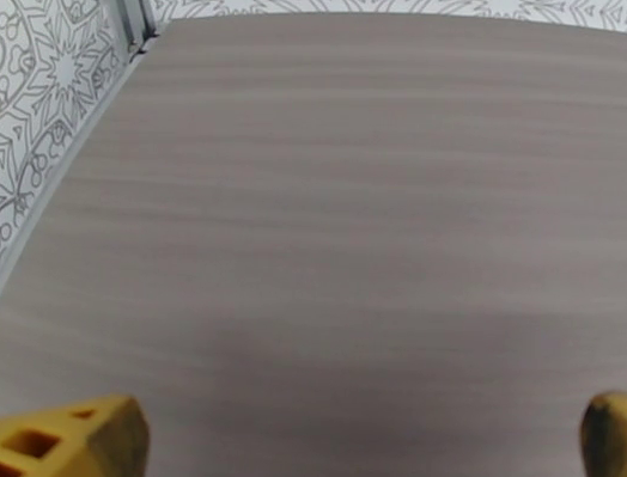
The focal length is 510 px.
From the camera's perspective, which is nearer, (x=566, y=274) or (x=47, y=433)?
(x=47, y=433)

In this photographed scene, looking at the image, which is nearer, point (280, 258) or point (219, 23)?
point (280, 258)

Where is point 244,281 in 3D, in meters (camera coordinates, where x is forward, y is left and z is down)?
(0.230, 0.032, 0.020)

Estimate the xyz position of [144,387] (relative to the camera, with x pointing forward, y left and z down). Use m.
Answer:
(0.198, 0.073, 0.065)

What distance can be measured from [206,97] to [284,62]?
0.208 ft

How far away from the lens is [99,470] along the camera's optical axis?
7.9 centimetres

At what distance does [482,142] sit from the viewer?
0.896ft

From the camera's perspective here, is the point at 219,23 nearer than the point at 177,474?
No

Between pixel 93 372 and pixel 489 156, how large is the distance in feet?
0.770

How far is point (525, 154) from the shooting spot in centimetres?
26.4

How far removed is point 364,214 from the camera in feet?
0.815

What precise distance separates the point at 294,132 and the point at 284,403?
6.50 inches

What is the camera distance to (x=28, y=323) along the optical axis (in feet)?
0.731

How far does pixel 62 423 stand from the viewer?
77mm

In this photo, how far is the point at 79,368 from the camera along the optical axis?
206 mm

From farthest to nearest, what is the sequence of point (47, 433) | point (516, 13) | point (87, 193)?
1. point (516, 13)
2. point (87, 193)
3. point (47, 433)

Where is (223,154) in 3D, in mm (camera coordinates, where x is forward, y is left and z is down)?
(288, 53, -48)

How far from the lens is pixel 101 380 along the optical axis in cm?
20.2

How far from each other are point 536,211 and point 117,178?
238 mm

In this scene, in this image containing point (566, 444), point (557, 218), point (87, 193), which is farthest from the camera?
point (87, 193)

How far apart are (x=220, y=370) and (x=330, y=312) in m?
0.054

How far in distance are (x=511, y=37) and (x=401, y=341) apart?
273 millimetres

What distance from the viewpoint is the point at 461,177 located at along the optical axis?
258 mm
